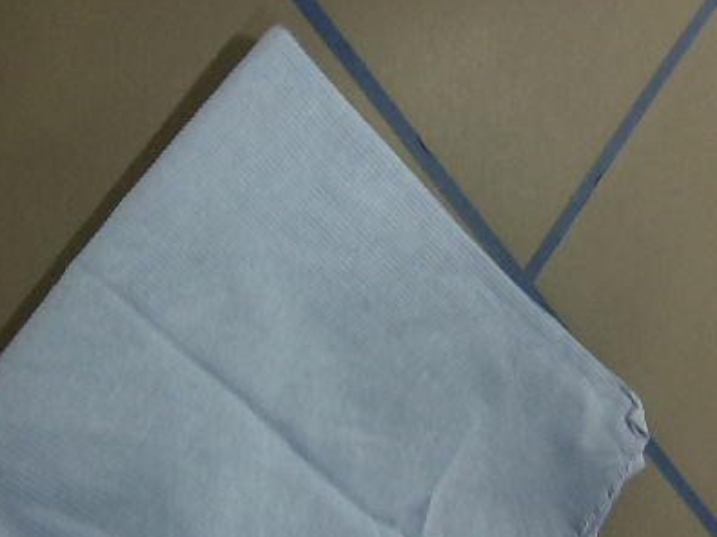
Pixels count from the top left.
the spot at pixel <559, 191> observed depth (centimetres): 47.1
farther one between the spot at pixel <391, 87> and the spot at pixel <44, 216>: spot at pixel <391, 87>
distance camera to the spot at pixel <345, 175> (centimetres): 39.3
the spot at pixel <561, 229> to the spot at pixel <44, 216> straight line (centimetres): 27.8
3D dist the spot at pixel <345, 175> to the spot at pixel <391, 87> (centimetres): 5.1
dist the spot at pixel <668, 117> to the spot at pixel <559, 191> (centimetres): 10.4
